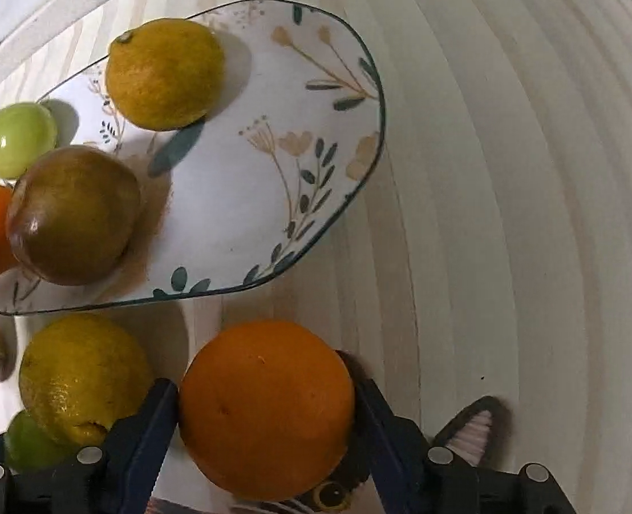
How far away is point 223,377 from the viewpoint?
0.096 meters

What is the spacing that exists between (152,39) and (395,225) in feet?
0.418

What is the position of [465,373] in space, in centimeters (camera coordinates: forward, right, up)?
(12.7, 6.1, -4.5)

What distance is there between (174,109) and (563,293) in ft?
0.607

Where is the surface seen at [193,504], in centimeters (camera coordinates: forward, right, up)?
(13.4, -5.6, -12.1)

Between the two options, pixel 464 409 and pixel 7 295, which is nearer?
pixel 464 409

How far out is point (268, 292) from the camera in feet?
0.486

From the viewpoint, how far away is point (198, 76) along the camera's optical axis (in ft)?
0.427

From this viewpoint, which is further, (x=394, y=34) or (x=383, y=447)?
(x=394, y=34)

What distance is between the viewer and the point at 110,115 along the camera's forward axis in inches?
7.10

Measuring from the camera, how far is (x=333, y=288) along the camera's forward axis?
14.4 cm

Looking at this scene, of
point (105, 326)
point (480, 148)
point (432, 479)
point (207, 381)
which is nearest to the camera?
point (432, 479)

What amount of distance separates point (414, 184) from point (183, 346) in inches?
4.97

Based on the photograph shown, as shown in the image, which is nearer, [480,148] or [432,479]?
[432,479]

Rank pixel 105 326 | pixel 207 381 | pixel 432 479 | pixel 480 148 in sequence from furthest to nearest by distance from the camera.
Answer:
pixel 480 148
pixel 105 326
pixel 207 381
pixel 432 479

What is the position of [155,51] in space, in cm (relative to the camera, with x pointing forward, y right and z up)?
(11.6, -6.1, 8.7)

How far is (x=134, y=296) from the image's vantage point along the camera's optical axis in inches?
5.12

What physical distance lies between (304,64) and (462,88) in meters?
0.078

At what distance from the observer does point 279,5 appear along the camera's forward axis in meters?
0.146

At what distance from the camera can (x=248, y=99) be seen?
6.32 inches

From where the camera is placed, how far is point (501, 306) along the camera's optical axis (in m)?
0.130

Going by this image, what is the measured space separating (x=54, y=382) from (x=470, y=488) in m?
0.136

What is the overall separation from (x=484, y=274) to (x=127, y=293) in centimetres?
14.9
